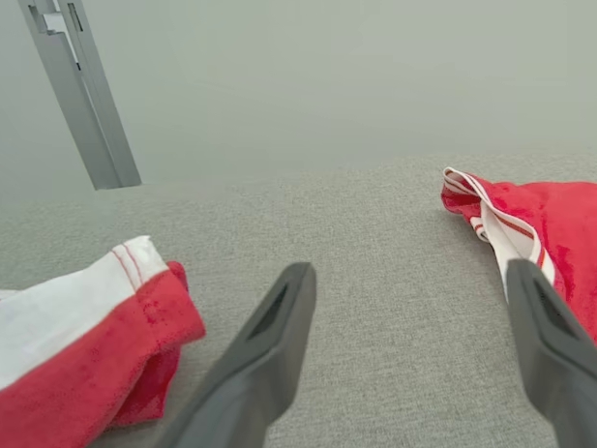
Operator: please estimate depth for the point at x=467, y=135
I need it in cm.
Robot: 77.3
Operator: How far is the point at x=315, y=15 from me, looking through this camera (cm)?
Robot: 69.0
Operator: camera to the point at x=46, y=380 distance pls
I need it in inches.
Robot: 7.7
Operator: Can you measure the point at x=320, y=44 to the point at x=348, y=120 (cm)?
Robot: 12.1
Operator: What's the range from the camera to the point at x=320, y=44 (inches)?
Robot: 27.9
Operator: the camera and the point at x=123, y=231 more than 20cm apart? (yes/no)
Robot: Yes.
